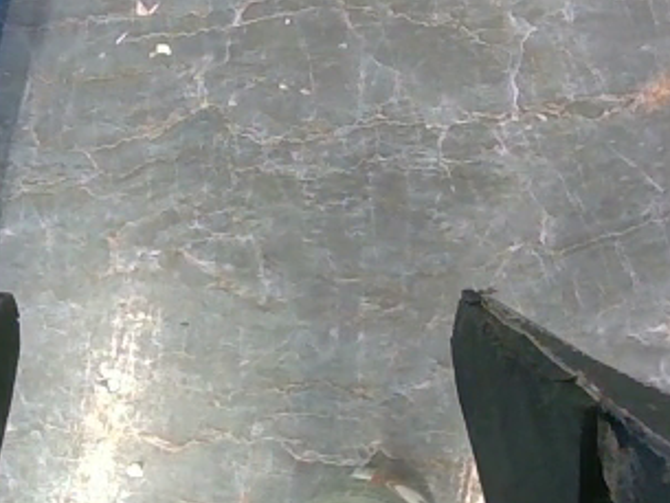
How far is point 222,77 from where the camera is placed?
16.26 inches

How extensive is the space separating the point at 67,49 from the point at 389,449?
0.251 meters

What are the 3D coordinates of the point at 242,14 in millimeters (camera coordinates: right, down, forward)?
(-46, -117, 416)

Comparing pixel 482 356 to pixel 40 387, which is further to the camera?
pixel 40 387

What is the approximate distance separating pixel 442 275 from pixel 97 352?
16.5 cm

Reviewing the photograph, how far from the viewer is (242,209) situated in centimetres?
40.4

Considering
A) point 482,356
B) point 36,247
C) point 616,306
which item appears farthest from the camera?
point 36,247

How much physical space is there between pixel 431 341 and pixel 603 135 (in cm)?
11.9

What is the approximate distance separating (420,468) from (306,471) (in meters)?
0.050

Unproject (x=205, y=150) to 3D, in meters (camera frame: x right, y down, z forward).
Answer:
(-0.063, -0.049, 0.410)

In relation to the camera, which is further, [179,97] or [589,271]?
[179,97]

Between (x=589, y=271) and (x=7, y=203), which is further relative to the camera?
(x=7, y=203)

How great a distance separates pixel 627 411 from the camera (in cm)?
9.7

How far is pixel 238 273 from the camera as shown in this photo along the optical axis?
0.401 metres

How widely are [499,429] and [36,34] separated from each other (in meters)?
0.371

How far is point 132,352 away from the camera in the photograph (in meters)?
0.401

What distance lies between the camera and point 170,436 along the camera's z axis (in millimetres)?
396

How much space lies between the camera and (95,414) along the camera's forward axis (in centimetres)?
40.0

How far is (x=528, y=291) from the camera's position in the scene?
15.28 inches

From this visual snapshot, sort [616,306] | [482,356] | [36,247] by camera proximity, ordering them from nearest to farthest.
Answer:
[482,356], [616,306], [36,247]

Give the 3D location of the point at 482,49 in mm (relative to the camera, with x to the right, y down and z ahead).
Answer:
(67, -94, 402)

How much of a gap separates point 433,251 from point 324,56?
107 millimetres

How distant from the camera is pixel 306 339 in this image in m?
0.395
